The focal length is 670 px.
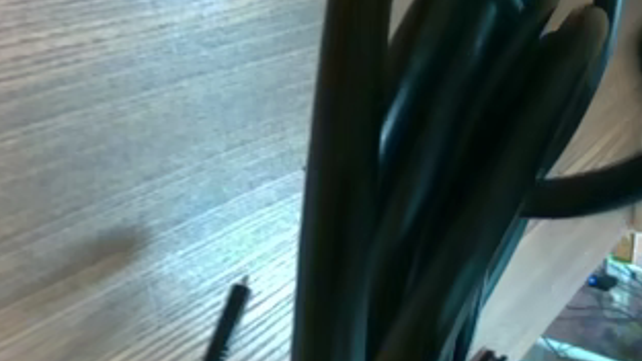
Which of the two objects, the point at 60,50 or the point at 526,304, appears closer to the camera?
the point at 60,50

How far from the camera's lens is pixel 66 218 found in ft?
0.877

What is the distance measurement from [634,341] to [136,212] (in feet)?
8.325

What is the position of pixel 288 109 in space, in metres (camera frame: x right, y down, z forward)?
(-0.016, -0.037, 0.345)

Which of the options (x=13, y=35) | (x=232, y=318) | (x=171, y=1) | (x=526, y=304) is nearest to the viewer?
(x=13, y=35)

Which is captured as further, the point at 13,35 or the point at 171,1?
the point at 171,1

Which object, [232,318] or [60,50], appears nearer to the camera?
[60,50]

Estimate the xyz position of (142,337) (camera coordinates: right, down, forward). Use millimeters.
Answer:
(-80, 71, 307)

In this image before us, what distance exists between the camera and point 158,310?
310mm

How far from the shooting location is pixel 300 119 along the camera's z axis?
13.88 inches

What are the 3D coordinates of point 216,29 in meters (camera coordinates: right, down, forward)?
(-0.046, -0.068, 0.300)

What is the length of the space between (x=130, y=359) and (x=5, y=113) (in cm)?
12.5

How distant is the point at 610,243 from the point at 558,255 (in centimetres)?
15.8

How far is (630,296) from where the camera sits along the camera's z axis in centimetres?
244.7

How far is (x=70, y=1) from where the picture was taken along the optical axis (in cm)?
24.9

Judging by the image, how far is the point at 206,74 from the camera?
30.1cm

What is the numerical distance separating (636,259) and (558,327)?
41.2cm

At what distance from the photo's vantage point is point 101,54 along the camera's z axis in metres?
0.263

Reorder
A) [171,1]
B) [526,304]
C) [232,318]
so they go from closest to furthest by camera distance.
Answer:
1. [171,1]
2. [232,318]
3. [526,304]

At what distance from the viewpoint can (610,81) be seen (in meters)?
0.683

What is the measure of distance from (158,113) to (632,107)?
0.643 meters

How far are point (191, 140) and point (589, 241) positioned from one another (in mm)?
574

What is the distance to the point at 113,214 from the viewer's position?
0.926 ft
